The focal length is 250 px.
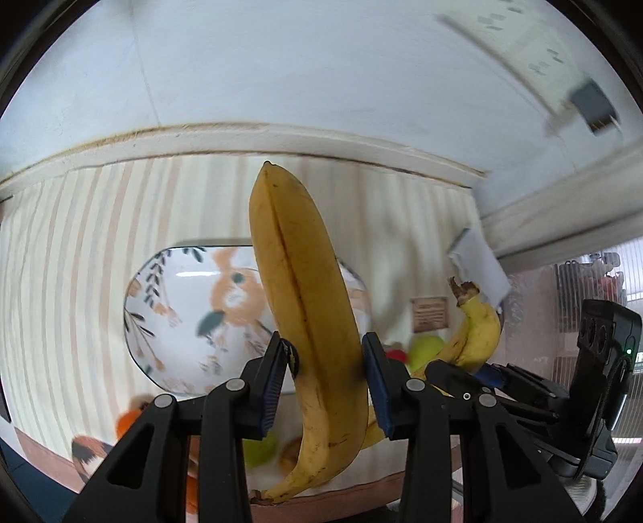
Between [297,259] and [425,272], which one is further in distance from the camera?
[425,272]

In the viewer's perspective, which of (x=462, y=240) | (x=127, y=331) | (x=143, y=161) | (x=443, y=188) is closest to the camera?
(x=127, y=331)

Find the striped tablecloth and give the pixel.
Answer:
(80, 241)

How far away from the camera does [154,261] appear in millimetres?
221

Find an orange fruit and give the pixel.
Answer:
(128, 422)

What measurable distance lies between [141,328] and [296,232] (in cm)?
23.5

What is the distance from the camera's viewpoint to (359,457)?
26.7cm

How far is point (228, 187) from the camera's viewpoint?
28.7 cm

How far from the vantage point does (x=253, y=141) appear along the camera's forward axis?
0.926 ft

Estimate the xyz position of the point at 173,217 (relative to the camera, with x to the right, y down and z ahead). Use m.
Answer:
(-0.186, -0.069, 0.260)

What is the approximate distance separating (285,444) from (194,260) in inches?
9.54

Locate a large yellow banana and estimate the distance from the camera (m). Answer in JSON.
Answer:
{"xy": [305, 290], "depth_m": 0.094}

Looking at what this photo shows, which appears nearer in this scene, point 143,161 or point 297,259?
point 297,259

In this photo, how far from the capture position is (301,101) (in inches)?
9.30

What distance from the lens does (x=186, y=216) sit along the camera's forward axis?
265mm

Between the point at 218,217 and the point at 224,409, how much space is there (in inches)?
10.24

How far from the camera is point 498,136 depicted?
269 mm

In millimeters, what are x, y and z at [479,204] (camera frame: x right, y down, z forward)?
(329, -145, 432)

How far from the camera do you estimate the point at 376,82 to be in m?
0.21

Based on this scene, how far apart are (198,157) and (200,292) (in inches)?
7.31
